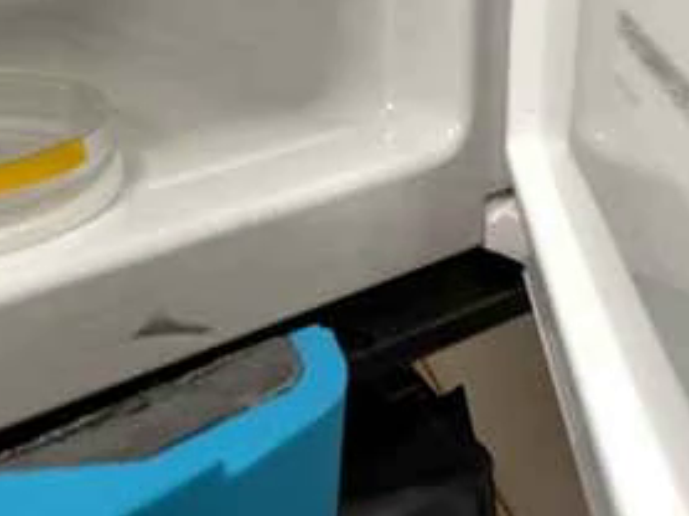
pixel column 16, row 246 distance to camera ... 26 centimetres
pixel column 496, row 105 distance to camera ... 32 centimetres
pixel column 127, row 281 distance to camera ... 26 centimetres
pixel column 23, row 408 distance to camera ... 25 centimetres
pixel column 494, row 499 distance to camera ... 30 centimetres
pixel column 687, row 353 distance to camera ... 16 centimetres
